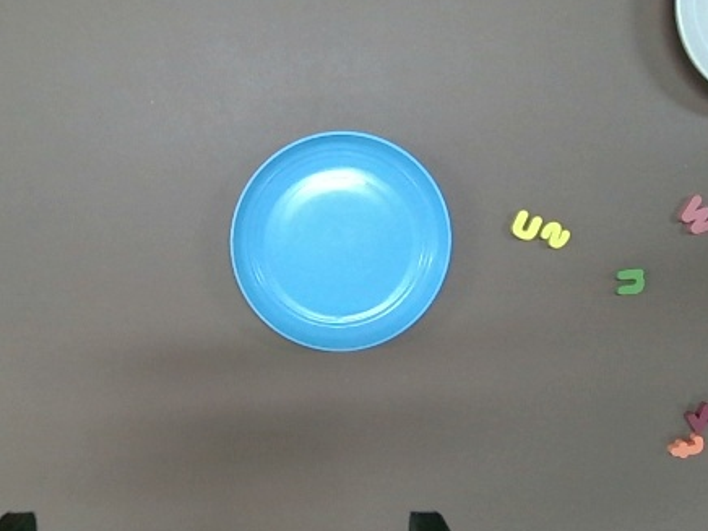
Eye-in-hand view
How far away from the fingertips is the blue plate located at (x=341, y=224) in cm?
about 43.8 centimetres
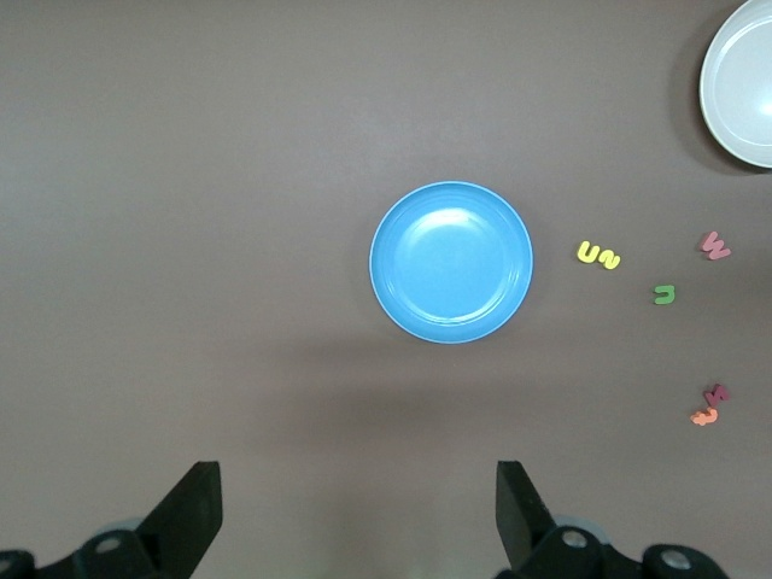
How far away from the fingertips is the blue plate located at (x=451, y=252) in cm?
about 44.1 centimetres
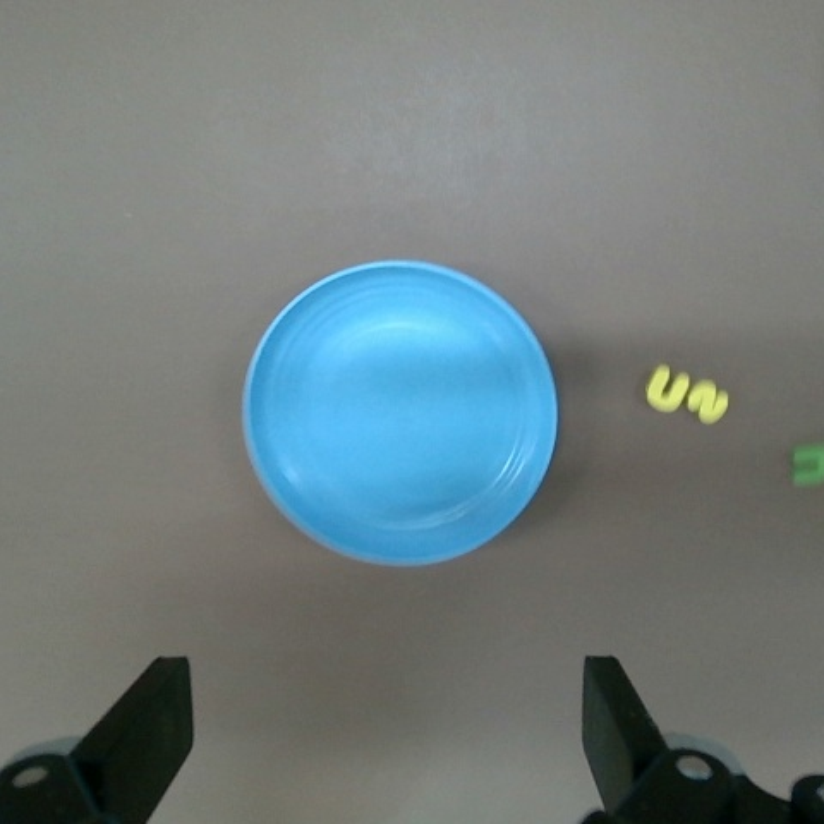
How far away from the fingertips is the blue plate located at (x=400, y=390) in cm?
about 28.0 centimetres
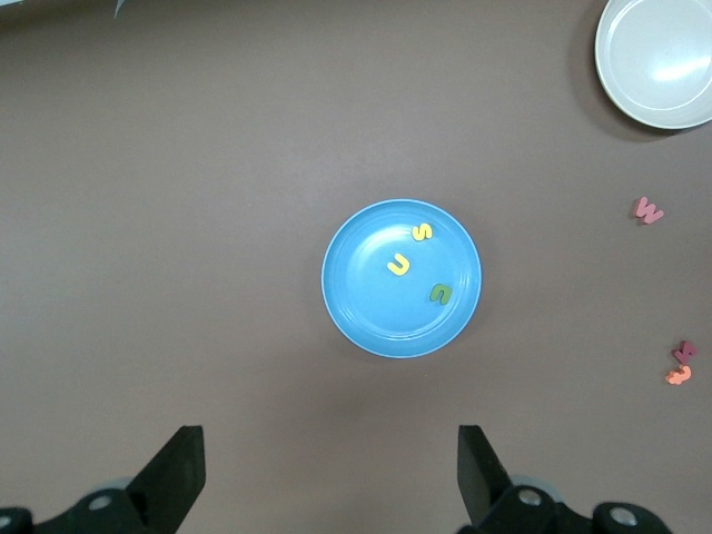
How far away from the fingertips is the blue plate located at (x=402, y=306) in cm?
about 39.1 centimetres
